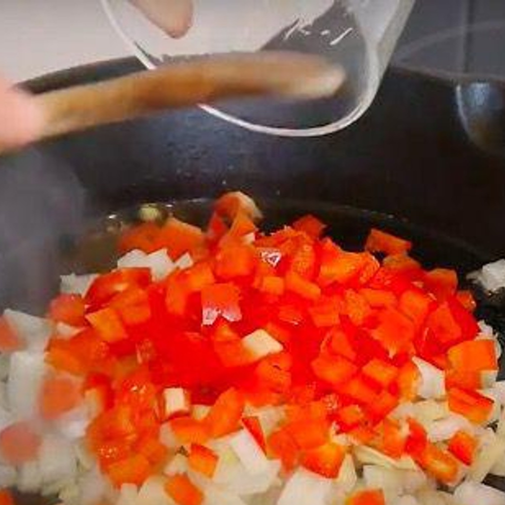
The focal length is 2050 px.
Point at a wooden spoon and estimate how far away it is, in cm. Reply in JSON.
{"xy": [183, 91], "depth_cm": 62.5}
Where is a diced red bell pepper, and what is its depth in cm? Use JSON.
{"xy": [115, 284], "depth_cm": 69.3}
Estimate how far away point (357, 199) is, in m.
0.749
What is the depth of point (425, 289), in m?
0.703
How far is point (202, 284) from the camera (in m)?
0.676
